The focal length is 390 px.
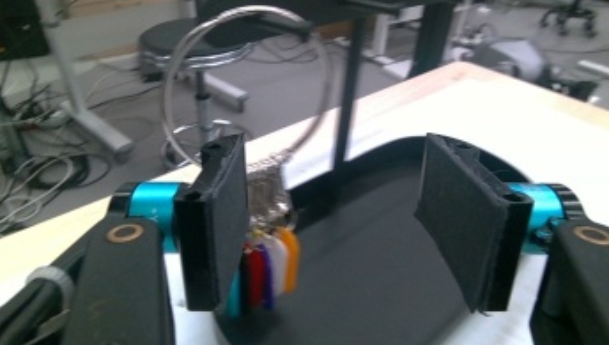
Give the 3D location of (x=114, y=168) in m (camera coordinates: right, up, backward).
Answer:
(-0.685, 0.013, -1.373)

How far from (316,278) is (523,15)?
3697mm

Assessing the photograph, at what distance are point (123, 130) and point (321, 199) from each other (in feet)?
4.824

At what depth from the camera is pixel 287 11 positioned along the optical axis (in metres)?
0.193

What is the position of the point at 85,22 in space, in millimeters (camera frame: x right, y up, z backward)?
(-837, 576, -1436)

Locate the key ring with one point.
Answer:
[248,89]

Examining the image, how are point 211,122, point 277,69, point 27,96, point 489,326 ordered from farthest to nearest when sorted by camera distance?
point 277,69 > point 27,96 > point 211,122 > point 489,326

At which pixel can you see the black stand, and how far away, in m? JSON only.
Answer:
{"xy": [349, 82], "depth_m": 0.277}

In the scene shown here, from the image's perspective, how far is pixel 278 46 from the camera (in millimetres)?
2392

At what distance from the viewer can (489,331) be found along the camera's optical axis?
259mm

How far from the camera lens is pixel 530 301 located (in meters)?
0.277

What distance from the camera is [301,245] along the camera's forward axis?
31.1 centimetres

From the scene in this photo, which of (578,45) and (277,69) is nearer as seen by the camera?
(277,69)

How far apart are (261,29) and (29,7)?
96.28 inches

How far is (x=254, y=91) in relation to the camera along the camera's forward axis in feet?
6.223

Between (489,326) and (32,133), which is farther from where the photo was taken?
(32,133)

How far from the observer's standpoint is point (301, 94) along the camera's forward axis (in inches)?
74.40

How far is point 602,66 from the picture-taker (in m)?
2.321

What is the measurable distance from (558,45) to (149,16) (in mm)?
2595
